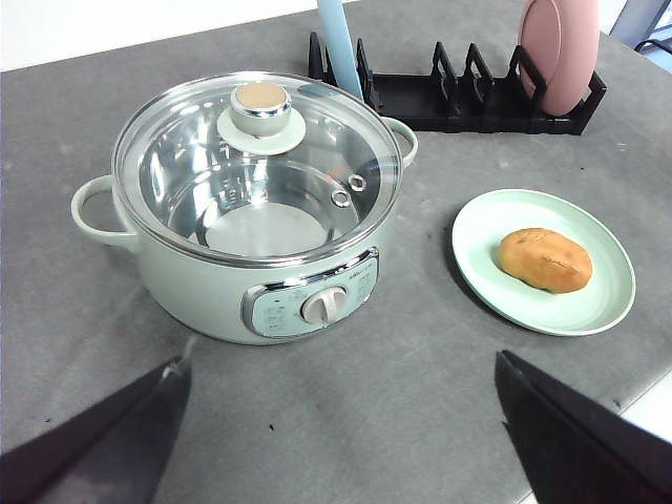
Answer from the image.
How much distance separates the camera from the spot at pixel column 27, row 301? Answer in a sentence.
The spot at pixel column 27, row 301 is at a depth of 45.7 centimetres.
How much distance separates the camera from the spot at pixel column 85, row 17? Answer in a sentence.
The spot at pixel column 85, row 17 is at a depth of 69.0 centimetres.
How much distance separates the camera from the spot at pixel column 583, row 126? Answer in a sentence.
The spot at pixel column 583, row 126 is at a depth of 71.5 centimetres.
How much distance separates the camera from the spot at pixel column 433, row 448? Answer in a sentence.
The spot at pixel column 433, row 448 is at a depth of 40.9 centimetres.
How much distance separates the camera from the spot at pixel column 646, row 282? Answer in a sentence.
The spot at pixel column 646, row 282 is at a depth of 55.5 centimetres.
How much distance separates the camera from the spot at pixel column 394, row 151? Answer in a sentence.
The spot at pixel column 394, row 151 is at a depth of 44.0 centimetres.
